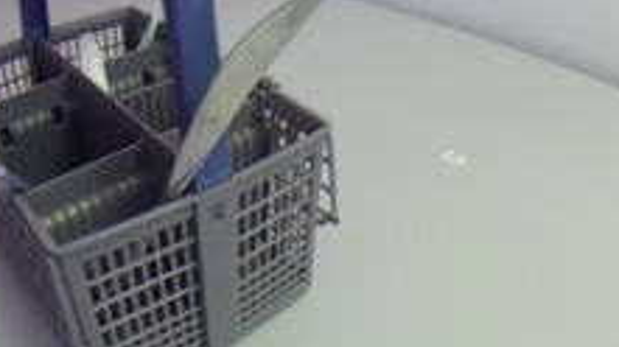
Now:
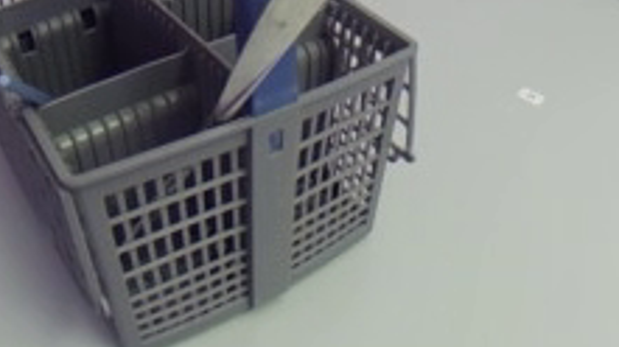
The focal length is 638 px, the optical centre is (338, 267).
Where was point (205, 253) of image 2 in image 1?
[166, 309]
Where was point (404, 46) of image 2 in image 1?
[321, 125]
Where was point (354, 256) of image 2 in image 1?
[297, 308]
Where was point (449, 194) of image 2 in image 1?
[379, 250]
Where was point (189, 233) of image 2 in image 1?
[151, 292]
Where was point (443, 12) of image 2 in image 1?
[369, 85]
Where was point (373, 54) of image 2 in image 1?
[297, 134]
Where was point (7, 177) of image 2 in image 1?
out of view
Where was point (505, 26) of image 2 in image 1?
[430, 95]
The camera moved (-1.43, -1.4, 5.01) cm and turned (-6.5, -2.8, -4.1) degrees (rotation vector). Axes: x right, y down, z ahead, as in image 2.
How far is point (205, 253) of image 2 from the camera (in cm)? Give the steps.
Same point in image 1: (166, 309)
Lens distortion: small
Without the rotation = (166, 309) rotated by (6.5, 2.8, 4.1) degrees = (199, 225)
Shift in y = 225 − 253 = -28 px
Pixels from centre = 225 − 267 = -42 px
Depth = (focal length × move down − pixels from centre × move ahead) / shift = (638 × (-1.4) − (-42) × 5.01) / (-28) = (-893.2 − (-210.42)) / (-28) = -682.78 / (-28) = 24.4 cm
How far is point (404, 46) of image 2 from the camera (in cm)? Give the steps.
Same point in image 1: (321, 125)
Lens distortion: too large to triangulate
Depth by eye ≈ 24.8 cm
